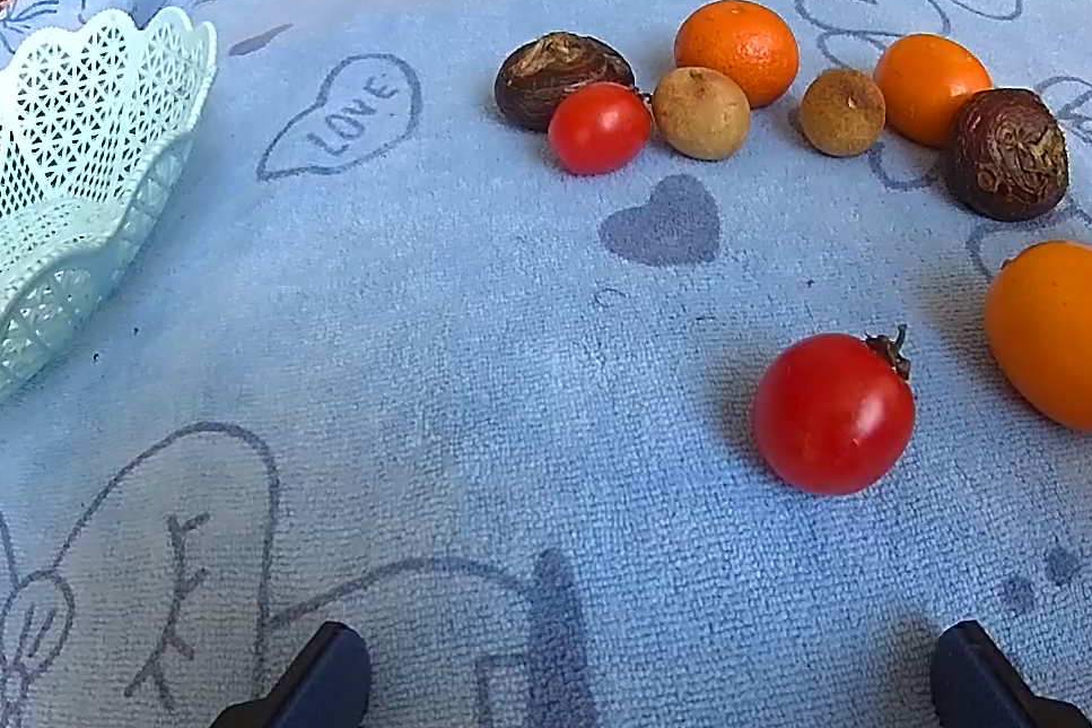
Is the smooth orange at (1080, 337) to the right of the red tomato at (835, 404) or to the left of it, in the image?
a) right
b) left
a
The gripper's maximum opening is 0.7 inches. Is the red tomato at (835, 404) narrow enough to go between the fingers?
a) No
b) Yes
a
